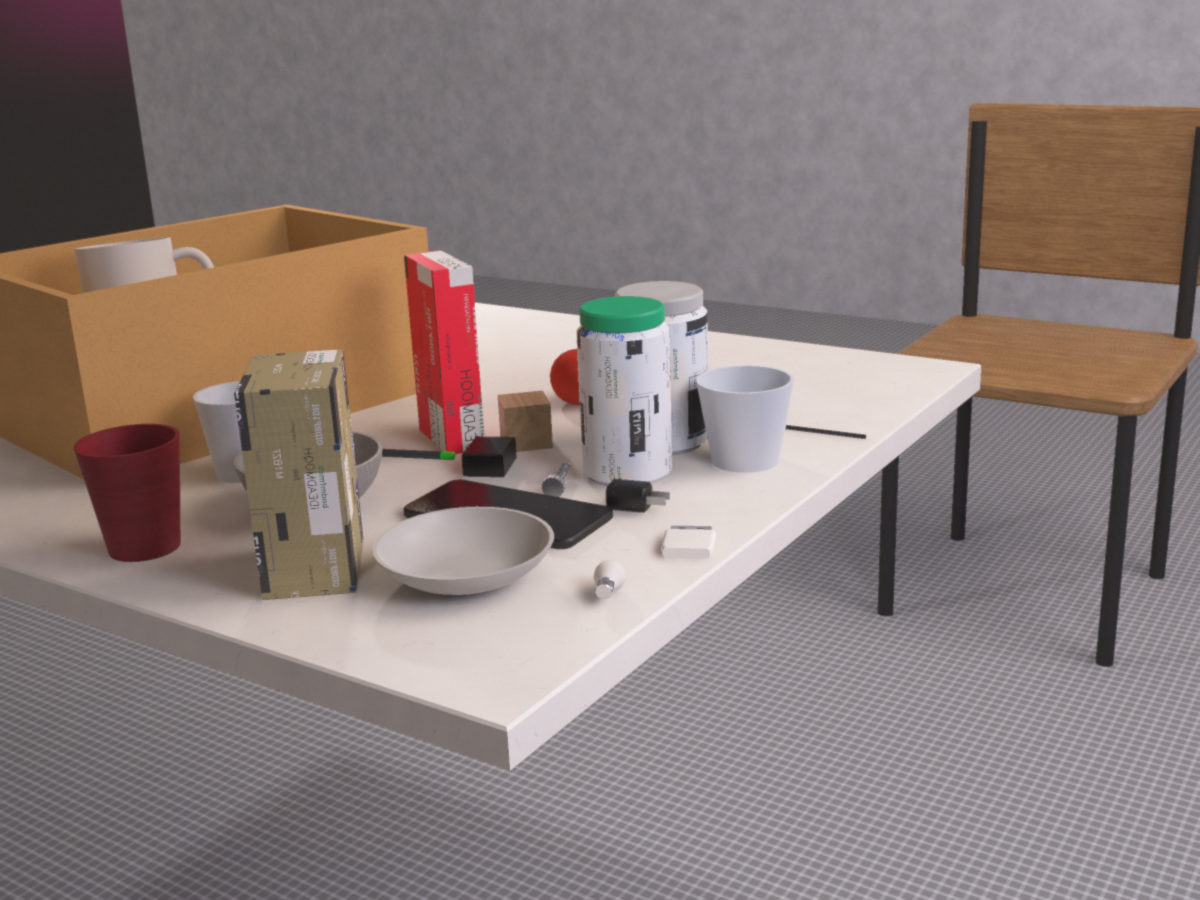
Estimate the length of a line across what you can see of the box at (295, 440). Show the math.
Actual size ≈ 17.6 cm
Edge pixels: (286, 353), (312, 595)
Size in pixels = √((312 − 286)² + (595 − 353)²) = 243 px
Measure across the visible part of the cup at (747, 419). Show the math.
Actual size ≈ 6.9 cm
Edge pixels: (704, 419), (786, 419)
Size in pixels = 786 − 704 = 82 px
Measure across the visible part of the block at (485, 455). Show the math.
Actual size ≈ 4.9 cm
Edge pixels: (461, 455), (516, 457)
Size in pixels = √((516 − 461)² + (457 − 455)²) = 55 px
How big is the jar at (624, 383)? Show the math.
Actual size ≈ 15.3 cm
Edge pixels: (621, 296), (629, 479)
Size in pixels = √((629 − 621)² + (479 − 296)²) = 183 px
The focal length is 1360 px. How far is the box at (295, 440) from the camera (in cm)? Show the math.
Distance from the camera = focal length × actual size ÷ size in pixels = 1360 × 17.6 ÷ 243 = 98.5 cm
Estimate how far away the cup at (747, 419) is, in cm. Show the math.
Distance from the camera = focal length × actual size ÷ size in pixels = 1360 × 6.9 ÷ 82 = 114.4 cm
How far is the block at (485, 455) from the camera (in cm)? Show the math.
Distance from the camera = focal length × actual size ÷ size in pixels = 1360 × 4.9 ÷ 55 = 121.2 cm
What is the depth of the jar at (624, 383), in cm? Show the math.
Distance from the camera = focal length × actual size ÷ size in pixels = 1360 × 15.3 ÷ 183 = 113.7 cm
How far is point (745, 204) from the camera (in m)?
4.531
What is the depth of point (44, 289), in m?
1.181
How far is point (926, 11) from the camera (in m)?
4.013
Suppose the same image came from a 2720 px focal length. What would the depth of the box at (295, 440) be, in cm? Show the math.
Distance from the camera = focal length × actual size ÷ size in pixels = 2720 × 17.6 ÷ 243 = 197.0 cm
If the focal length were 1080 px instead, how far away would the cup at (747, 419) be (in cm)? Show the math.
Distance from the camera = focal length × actual size ÷ size in pixels = 1080 × 6.9 ÷ 82 = 90.9 cm
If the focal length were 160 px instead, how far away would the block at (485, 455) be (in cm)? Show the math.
Distance from the camera = focal length × actual size ÷ size in pixels = 160 × 4.9 ÷ 55 = 14.3 cm
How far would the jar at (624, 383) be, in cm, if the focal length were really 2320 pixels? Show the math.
Distance from the camera = focal length × actual size ÷ size in pixels = 2320 × 15.3 ÷ 183 = 194.0 cm
